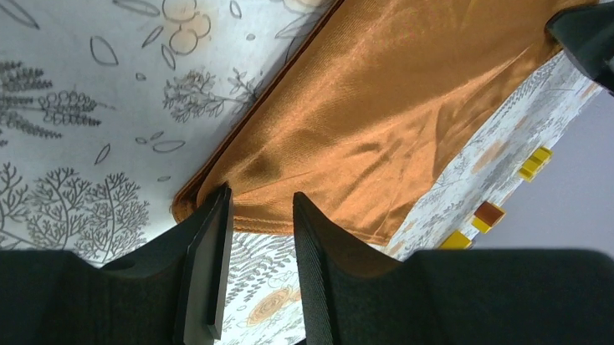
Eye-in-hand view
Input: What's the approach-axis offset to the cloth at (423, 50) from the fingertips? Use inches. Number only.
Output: 2.6
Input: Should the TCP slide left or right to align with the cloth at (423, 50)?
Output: right
